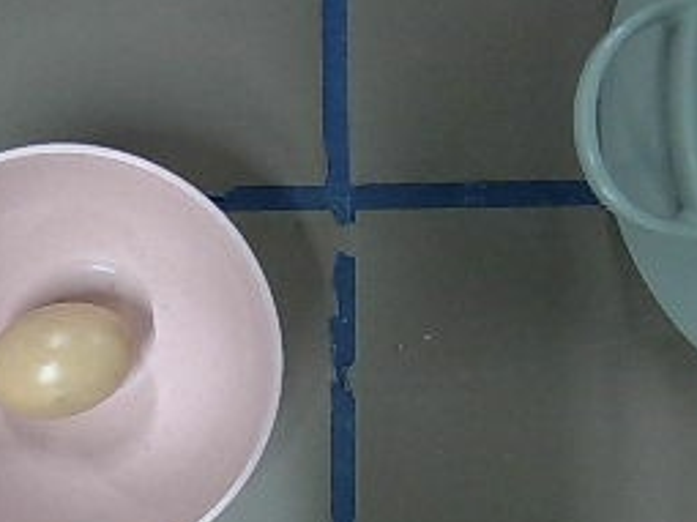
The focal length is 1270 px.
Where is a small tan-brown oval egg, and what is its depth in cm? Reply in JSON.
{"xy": [66, 353], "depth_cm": 46.7}
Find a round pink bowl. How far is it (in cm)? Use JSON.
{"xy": [110, 485], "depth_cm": 49.7}
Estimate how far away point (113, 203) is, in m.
0.466
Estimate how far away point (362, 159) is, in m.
0.493
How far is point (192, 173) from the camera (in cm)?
49.4
